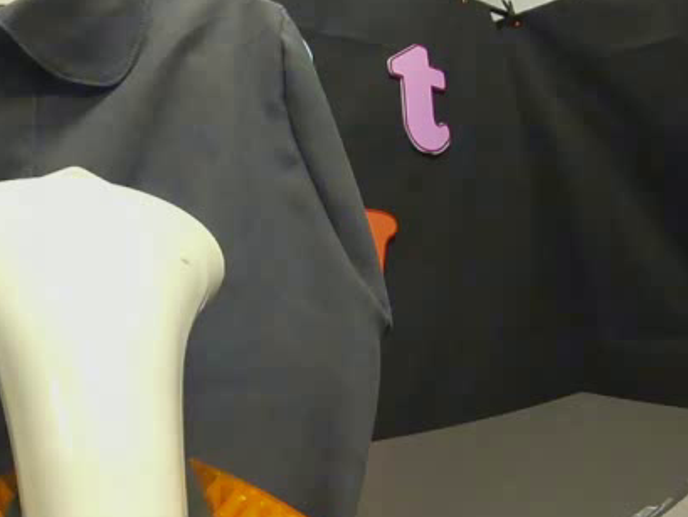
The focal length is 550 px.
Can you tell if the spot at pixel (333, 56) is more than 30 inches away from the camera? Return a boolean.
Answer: True
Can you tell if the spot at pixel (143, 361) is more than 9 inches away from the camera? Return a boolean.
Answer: False
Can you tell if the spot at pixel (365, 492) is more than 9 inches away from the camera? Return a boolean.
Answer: True
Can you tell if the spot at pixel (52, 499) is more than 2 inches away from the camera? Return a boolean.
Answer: True
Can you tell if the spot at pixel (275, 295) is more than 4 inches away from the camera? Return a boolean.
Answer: True
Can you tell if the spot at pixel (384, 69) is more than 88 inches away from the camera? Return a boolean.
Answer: False
